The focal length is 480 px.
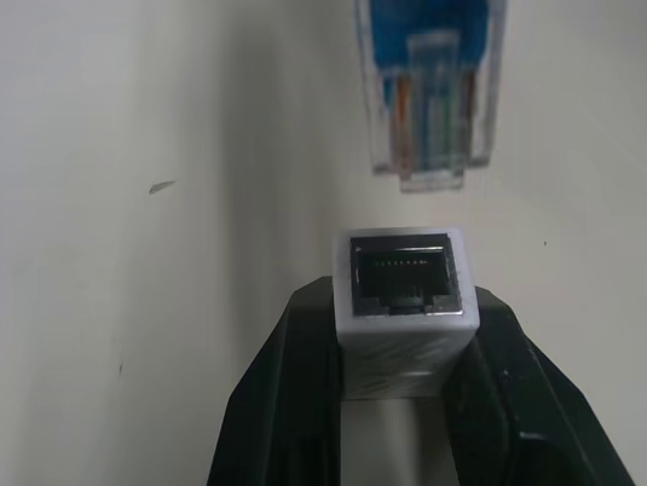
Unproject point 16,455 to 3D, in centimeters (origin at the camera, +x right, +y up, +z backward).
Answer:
(-5.8, -4.0, -9.2)

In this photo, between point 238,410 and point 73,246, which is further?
point 73,246

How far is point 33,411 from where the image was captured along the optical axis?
9.6 cm

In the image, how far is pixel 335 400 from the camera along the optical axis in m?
0.07

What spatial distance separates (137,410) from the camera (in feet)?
0.31

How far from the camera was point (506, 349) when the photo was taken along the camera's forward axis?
6.7 cm

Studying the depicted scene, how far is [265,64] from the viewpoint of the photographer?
0.500ft

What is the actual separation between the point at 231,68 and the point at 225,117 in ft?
0.07

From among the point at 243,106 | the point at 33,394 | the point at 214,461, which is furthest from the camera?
the point at 243,106

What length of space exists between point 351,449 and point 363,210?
0.06 m

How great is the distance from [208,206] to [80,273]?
0.03 meters

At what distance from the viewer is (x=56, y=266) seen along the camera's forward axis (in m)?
0.11

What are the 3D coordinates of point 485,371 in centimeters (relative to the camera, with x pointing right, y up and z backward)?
(2.3, -1.8, -6.5)

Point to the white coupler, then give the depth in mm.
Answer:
[405, 289], 71 mm

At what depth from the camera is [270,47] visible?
0.16 meters

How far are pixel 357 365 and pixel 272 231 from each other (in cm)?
4.9

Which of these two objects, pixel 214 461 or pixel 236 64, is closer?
pixel 214 461

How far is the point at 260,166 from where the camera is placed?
5.09 inches
